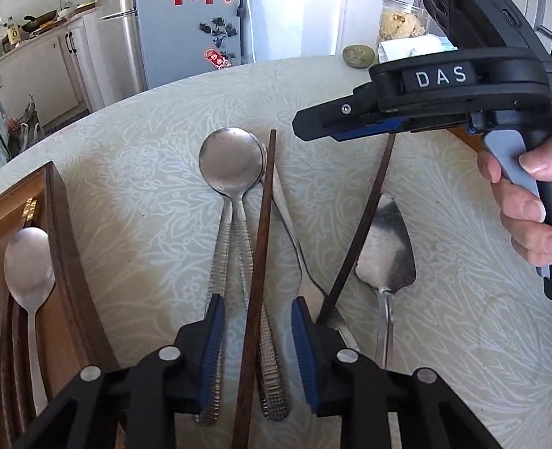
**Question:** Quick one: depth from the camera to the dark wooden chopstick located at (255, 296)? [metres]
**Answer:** 0.131 m

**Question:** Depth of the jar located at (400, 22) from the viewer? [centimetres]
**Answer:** 34.2 cm

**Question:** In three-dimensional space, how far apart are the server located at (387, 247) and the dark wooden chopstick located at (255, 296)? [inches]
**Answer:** 3.4 in

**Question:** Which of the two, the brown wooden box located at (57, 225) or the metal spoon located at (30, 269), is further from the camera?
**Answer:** The brown wooden box

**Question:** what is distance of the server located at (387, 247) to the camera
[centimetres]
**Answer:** 15.8 cm

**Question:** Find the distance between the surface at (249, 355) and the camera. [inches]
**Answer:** 4.4 in

